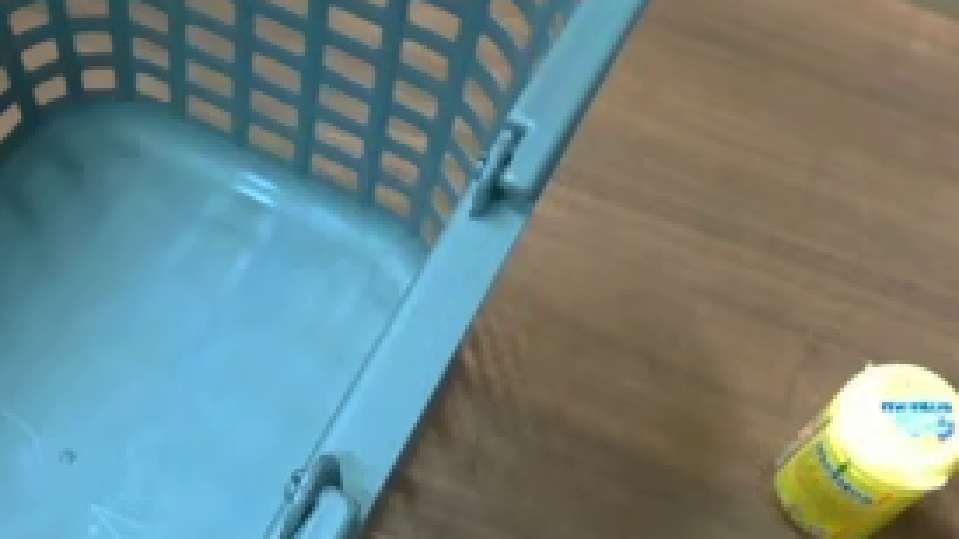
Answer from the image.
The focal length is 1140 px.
Tell me how far into the scene the tin can @ (876, 456) sits, measured from the camera. (Unit: millimetres) Roughly is fine. Answer in JSON. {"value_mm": 474}
Quick one: is the tin can @ (876, 456) under 100 mm wide? Answer in JSON. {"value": true}
What would a ruler say the tin can @ (876, 456) is, lengthwise? (Unit: millimetres) Roughly is fine. Answer in JSON. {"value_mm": 97}
